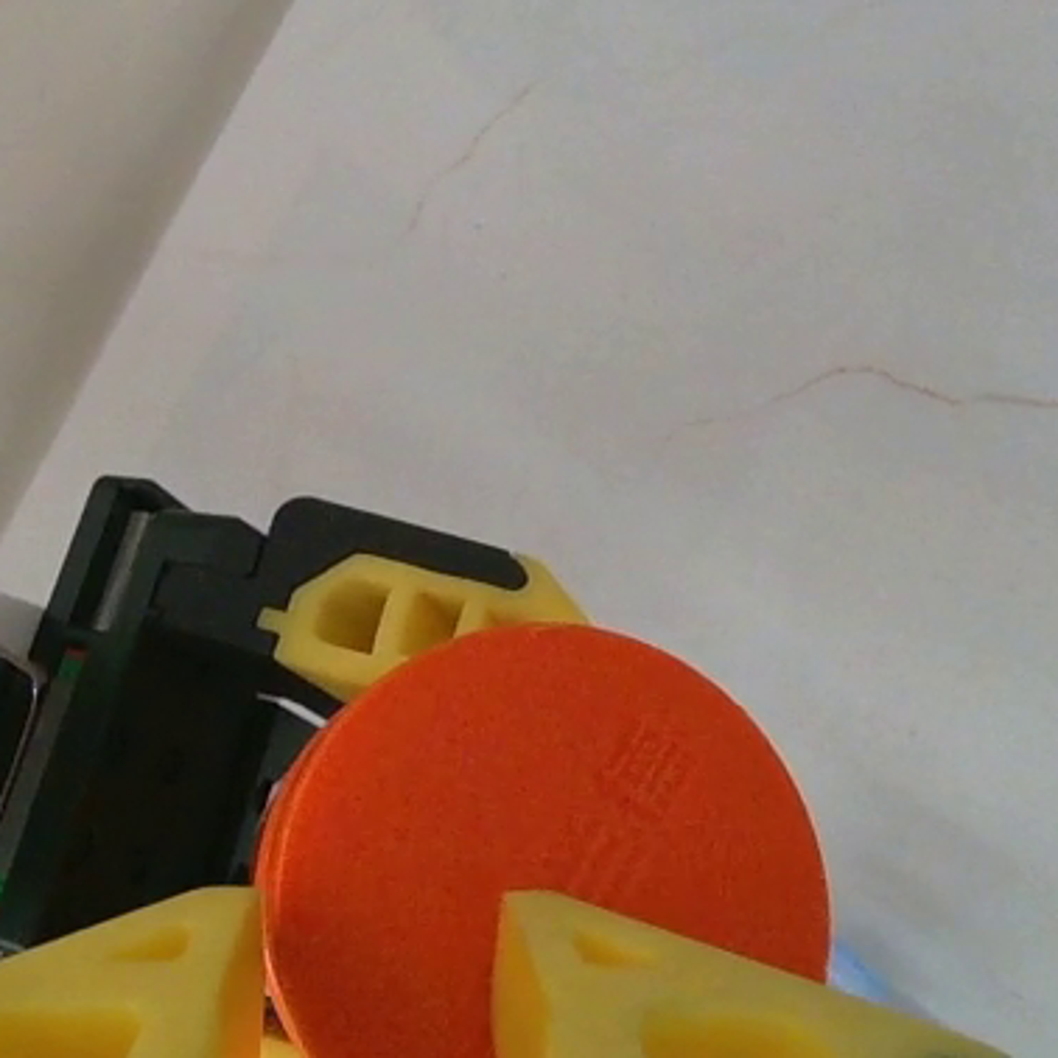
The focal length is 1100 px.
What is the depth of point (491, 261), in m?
0.47
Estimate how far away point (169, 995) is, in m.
0.07
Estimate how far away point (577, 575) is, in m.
0.40
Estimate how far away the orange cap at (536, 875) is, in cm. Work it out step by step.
Physical size ≈ 4.8 cm
Endpoints: (300, 1049), (749, 720)
Size in pixels = √((749 - 300)² + (1049 - 720)²) = 557 px
Distance = focal length · physical size / size in pixels = 1100 · 4.8 / 557 = 9.5 cm
